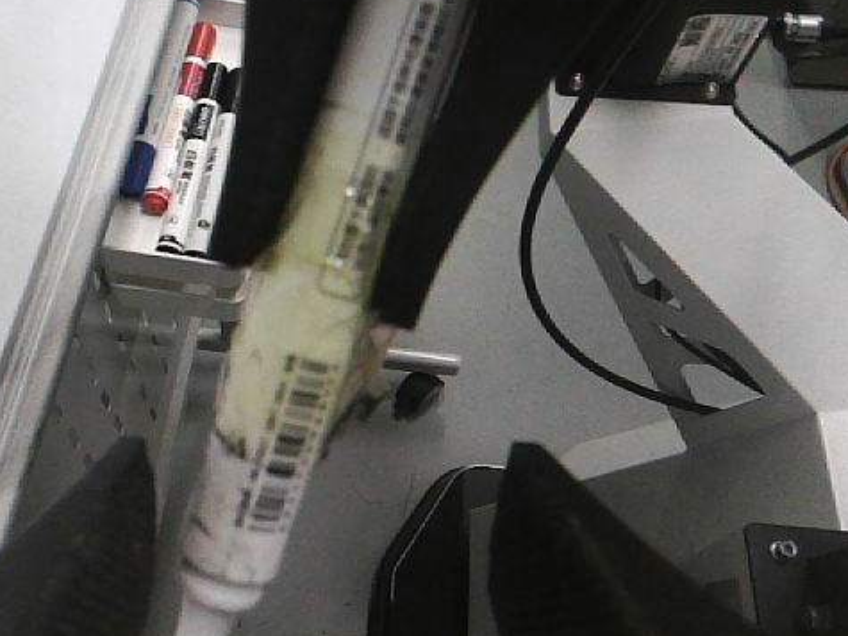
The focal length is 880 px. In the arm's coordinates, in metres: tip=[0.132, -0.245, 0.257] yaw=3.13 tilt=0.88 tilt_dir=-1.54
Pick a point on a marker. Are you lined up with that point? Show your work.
Marker: pixel (291, 393)
Spot straight below the gripper: (326, 502)
Offset right in the picture ~ -0.004 m
Offset up in the picture ~ 0.007 m
Picture right, in the arm's axes = (cos(yaw), sin(yaw)) = (cos(3.13), sin(3.13)) = (-1.000, 0.012)
Picture up, in the arm's axes = (-sin(yaw), cos(yaw)) = (-0.012, -1.000)
Move = offset right * picture right + offset up * picture up = -0.004 * (-1.000, 0.012) + 0.007 * (-0.012, -1.000) = (0.004, -0.007) m
New position = tip + move = (0.132, -0.245) + (0.004, -0.007) = (0.136, -0.252) m
Distance to move = sqrt(0.004**2 + (-0.007)**2) = 0.008 m
Lined up (within 0.02 m)? 0.008 < 0.02, so yes
